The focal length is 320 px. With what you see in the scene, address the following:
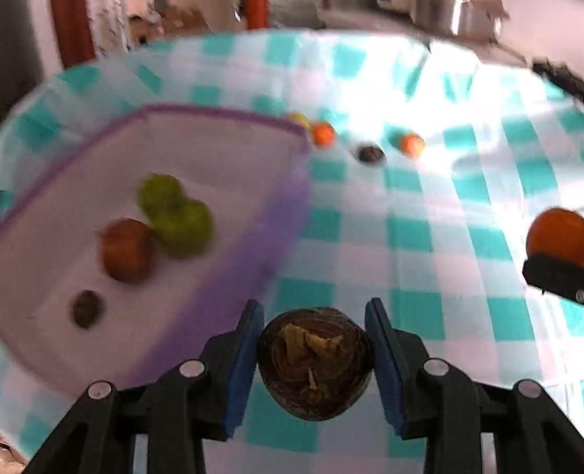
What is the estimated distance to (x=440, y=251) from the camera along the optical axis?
1.131 feet

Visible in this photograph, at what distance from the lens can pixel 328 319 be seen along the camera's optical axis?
0.106m

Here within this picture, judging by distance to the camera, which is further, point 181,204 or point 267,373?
point 181,204

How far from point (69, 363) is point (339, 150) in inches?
18.53

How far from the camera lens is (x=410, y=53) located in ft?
1.471

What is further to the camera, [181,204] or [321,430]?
[181,204]

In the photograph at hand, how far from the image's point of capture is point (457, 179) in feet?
1.453

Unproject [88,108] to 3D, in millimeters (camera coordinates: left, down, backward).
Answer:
(268, -163, -331)

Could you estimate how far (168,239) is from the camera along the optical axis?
1.007 feet

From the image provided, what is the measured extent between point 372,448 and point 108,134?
430mm

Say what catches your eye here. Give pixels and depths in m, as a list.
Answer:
- reddish-brown fruit (128, 250): 0.280 m
- small dark fruit (86, 309): 0.272 m
- desk (473, 210): 0.394 m
- dark brown fruit (316, 364): 0.094 m
- purple bin (266, 241): 0.249 m

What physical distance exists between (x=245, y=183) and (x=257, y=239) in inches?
7.19

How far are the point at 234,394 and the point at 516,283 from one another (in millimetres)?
362

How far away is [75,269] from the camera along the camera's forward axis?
327 mm

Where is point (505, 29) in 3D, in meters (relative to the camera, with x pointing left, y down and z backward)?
(-0.831, -0.831, -0.858)

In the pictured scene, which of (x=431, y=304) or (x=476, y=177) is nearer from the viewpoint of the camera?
(x=431, y=304)

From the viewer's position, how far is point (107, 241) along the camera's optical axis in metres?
0.280

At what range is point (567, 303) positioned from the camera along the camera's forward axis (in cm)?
27.9
